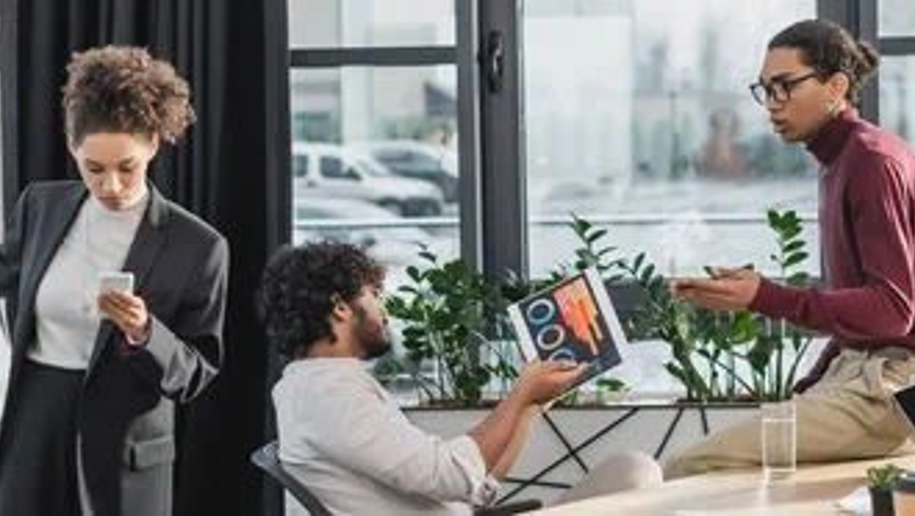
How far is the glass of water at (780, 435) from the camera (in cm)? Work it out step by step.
Opposite edges: (777, 402), (779, 479)
True size ≈ 11.9 cm
Apparent size = √((779 − 777)² + (479 − 402)²) = 77 px
Focal length ≈ 2290 px
Distance = focal length × true size ÷ apparent size = 2290 × 11.9 ÷ 77 = 353.9 cm
